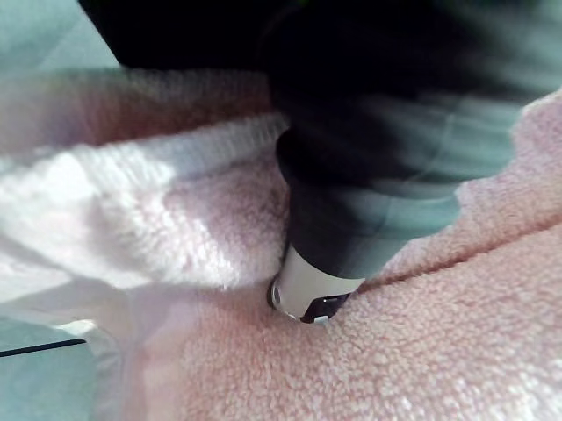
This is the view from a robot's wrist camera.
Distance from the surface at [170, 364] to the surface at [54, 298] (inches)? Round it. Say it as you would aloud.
two inches
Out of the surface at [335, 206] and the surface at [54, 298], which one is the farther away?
the surface at [54, 298]
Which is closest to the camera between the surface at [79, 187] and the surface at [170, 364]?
the surface at [79, 187]
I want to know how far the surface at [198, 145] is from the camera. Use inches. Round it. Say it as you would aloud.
three inches
